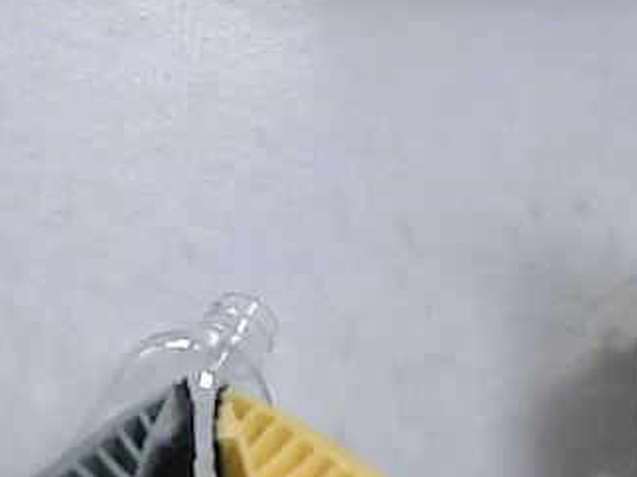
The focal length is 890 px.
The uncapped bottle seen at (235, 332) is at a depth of 26.0 cm.
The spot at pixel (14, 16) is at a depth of 40.7 cm.
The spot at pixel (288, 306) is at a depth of 26.4 cm.
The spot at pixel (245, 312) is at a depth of 26.5 cm.
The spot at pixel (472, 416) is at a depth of 23.3 cm.
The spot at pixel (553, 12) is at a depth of 35.7 cm.
